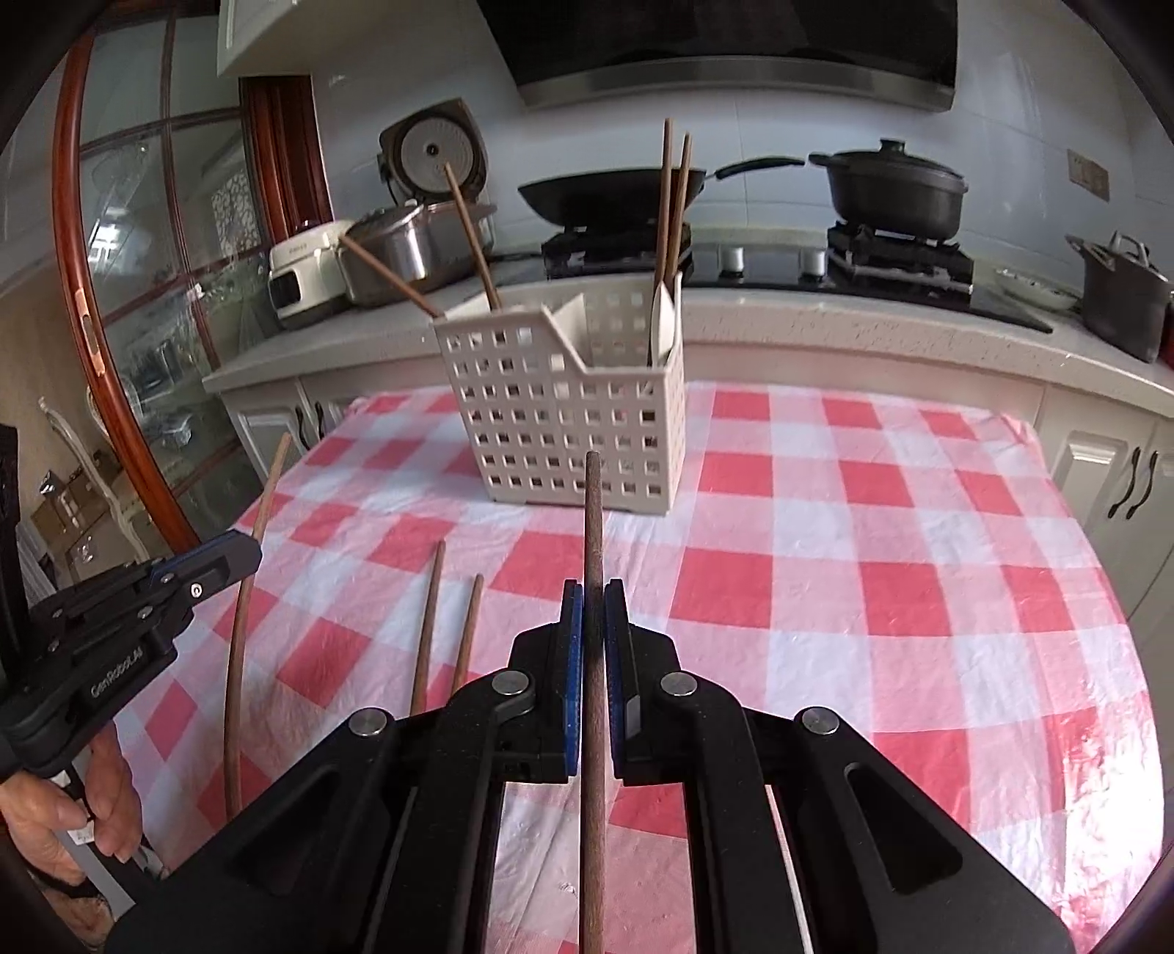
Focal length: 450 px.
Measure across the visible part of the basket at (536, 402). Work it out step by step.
Actual size: about 16.2 cm
Edge pixels: (556, 281), (566, 504)
Apparent size = sqrt((566 - 556)^2 + (504 - 281)^2) = 223 px
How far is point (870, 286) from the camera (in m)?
0.444
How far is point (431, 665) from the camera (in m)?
0.229
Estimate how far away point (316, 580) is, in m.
0.297
